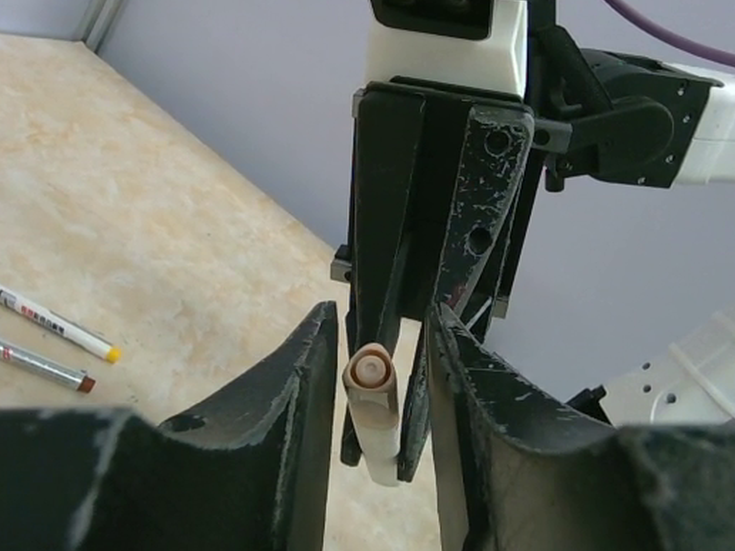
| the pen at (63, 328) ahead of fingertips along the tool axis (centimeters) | 10.9 |
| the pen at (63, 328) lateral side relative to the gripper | left |
